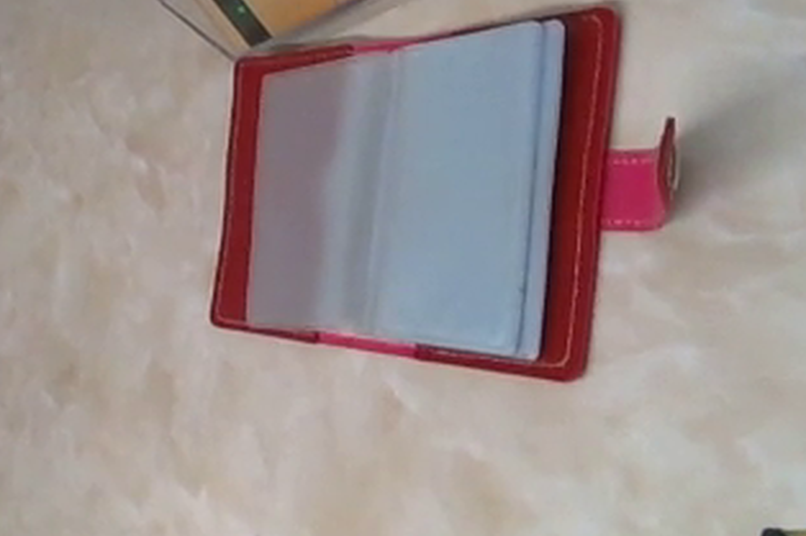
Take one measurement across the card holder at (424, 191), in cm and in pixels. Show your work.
Actual size ≈ 10.2 cm
Edges: (431, 361), (463, 29)
Size in pixels = sqrt((463 - 431)^2 + (361 - 29)^2) = 334 px
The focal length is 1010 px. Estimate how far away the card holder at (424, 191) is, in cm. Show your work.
Depth = focal length * actual size / size in pixels = 1010 * 10.2 / 334 = 30.8 cm
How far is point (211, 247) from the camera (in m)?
0.406
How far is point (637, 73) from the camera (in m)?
0.272
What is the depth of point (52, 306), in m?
0.498
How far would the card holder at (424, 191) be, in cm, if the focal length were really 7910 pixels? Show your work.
Depth = focal length * actual size / size in pixels = 7910 * 10.2 / 334 = 241.6 cm
